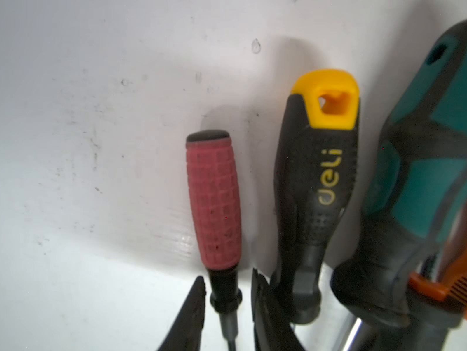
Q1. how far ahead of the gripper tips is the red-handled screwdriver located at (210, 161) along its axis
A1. 0.006 m more.

